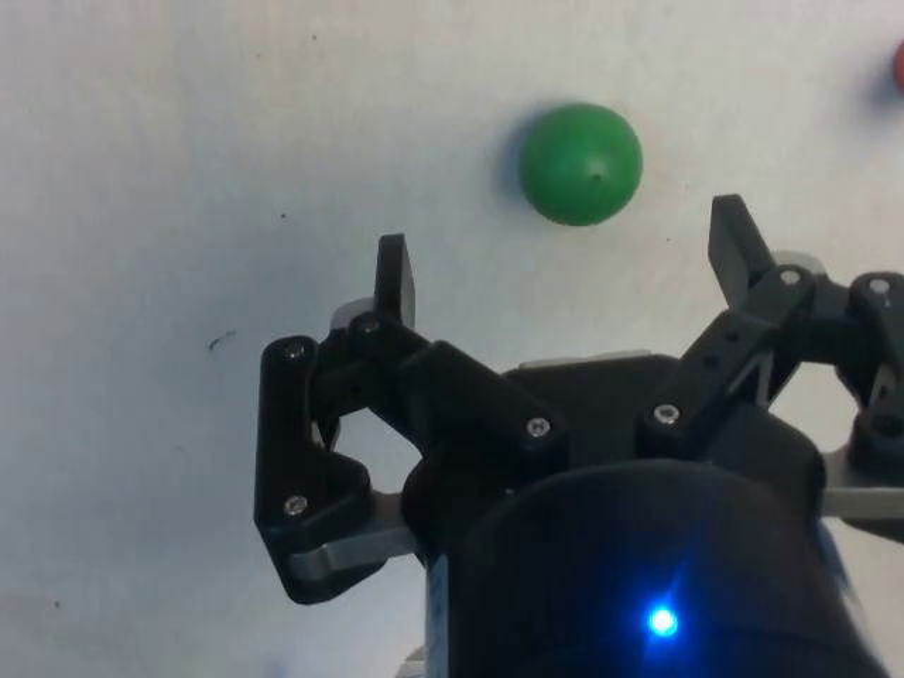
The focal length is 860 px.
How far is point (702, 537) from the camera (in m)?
0.110
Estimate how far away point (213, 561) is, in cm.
46.8
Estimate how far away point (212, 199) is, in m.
0.337
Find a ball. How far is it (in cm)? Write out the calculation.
Pixel: (581, 163)
Edges: (519, 164), (641, 164)
Apparent span = 641 - 519 = 122 px
Real span ≈ 4.4 cm
Distance from the camera = focal length × real span / apparent span = 860 × 4.4 / 122 = 31.0 cm
